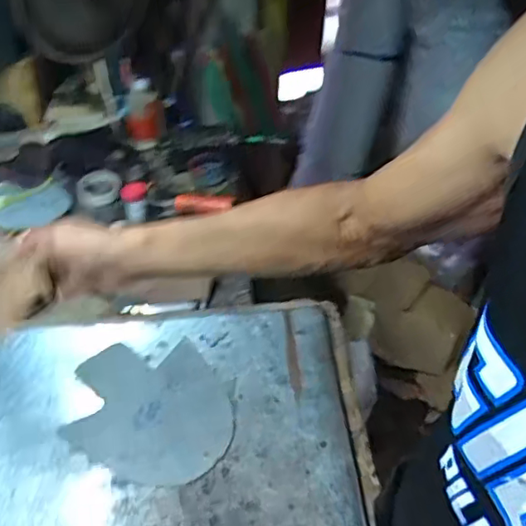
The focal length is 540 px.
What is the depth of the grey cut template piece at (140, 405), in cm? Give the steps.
Endpoints: (57, 430), (234, 429)
Actual size: about 21.1 cm
Apparent size = sqrt((234 - 57)^2 + (430 - 429)^2) = 177 px
Depth = focal length * actual size / apparent size = 540 * 21.1 / 177 = 64.4 cm
